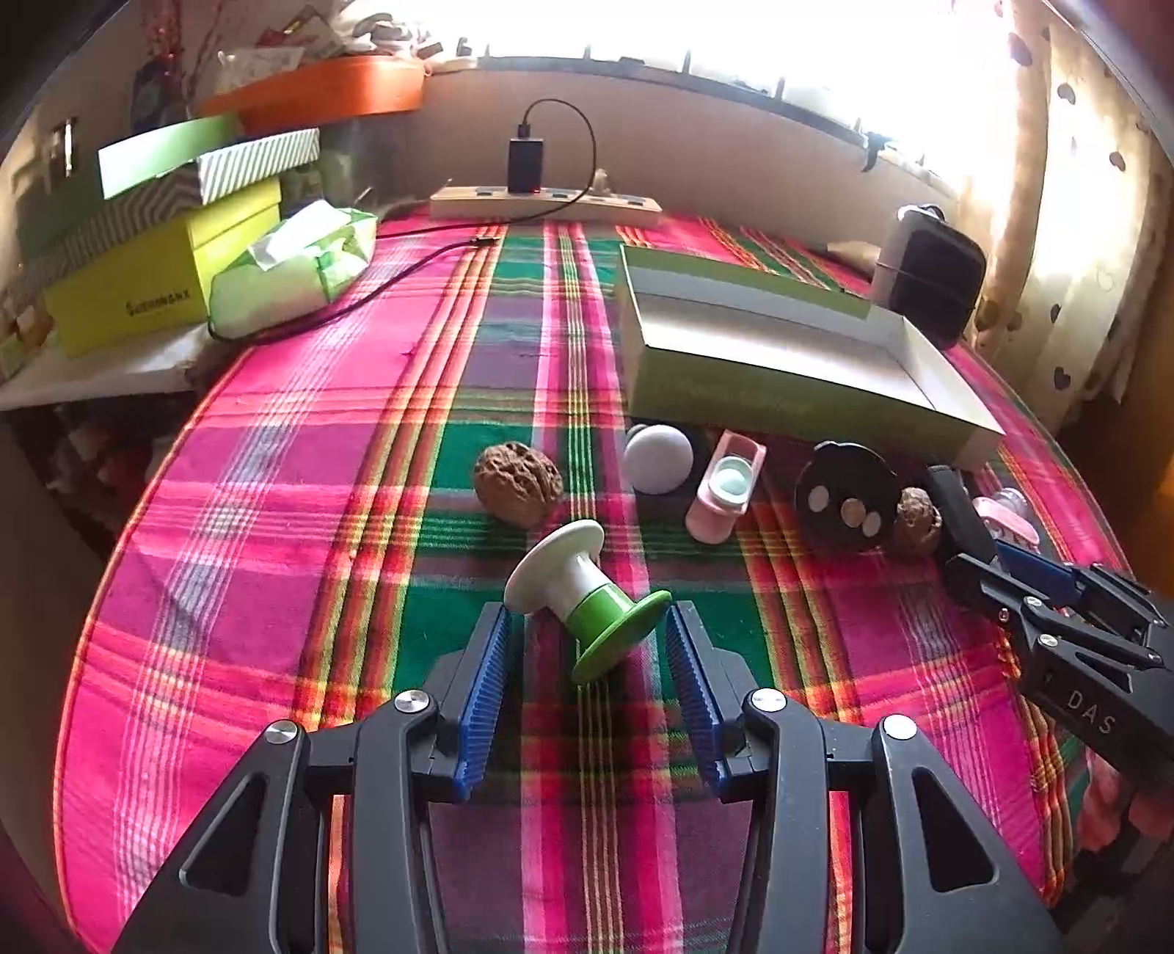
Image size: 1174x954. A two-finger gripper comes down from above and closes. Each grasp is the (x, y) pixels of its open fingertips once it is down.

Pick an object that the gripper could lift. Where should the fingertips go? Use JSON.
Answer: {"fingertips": [[498, 583], [533, 441]]}

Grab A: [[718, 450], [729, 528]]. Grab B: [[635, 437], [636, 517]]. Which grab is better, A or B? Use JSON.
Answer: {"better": "B", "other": "misses"}

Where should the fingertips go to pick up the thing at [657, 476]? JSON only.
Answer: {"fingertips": [[616, 433], [658, 534]]}

